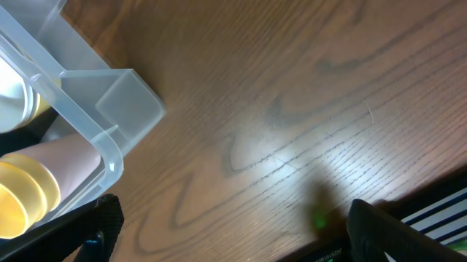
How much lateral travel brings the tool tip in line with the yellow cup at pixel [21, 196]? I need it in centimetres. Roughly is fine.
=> 19 cm left.
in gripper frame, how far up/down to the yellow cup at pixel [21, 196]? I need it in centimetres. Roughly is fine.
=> 7 cm down.
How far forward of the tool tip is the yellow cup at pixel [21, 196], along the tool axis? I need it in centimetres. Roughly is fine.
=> 9 cm.
